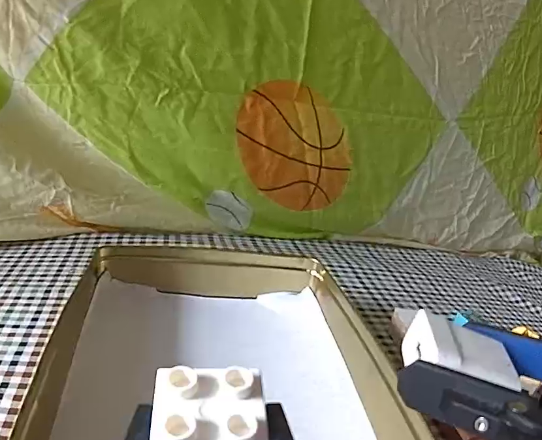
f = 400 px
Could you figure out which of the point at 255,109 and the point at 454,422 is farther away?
The point at 255,109.
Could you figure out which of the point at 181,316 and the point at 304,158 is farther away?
The point at 304,158.
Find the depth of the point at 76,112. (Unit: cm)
39.5 centimeters.
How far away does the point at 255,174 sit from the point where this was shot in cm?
47.5 centimeters.
